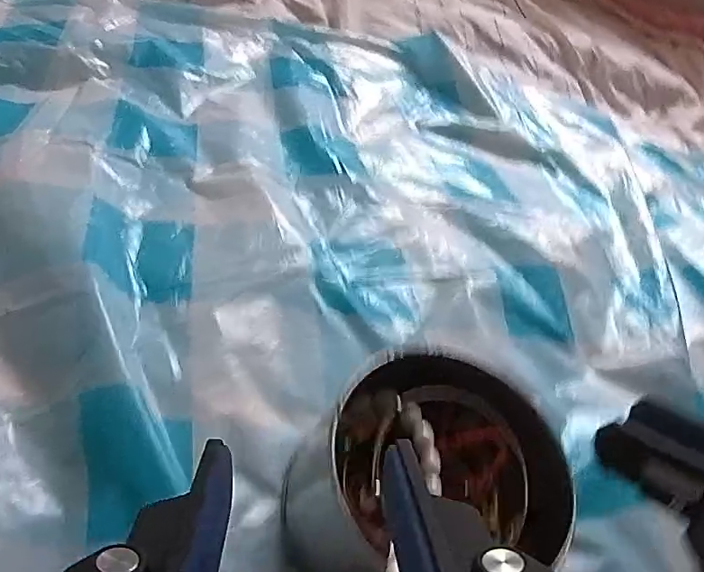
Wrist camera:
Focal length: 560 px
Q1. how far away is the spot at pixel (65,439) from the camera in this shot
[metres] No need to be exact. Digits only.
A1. 0.17

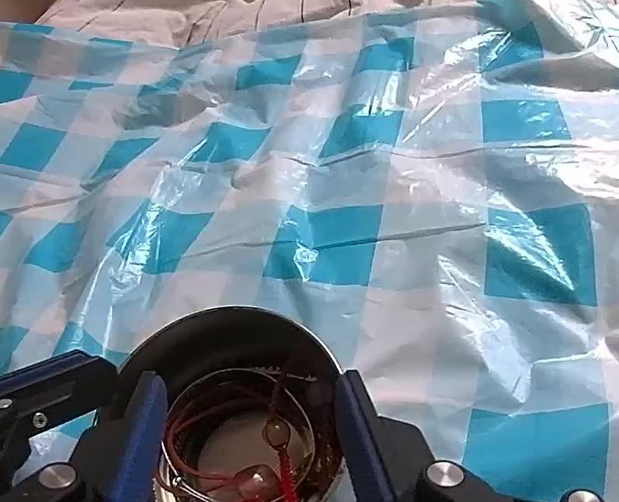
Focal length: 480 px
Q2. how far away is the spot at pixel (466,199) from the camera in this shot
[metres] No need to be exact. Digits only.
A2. 0.25

